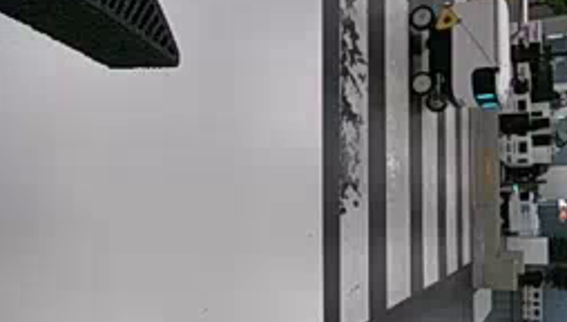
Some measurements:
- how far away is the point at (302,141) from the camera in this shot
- ~55.2 cm.
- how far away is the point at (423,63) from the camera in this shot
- ~401.3 cm.
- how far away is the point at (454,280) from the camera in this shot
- ~487.3 cm.
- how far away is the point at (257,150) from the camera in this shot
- ~47.4 cm.
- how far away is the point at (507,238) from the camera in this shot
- ~960.8 cm.
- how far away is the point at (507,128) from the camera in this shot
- ~829.9 cm.
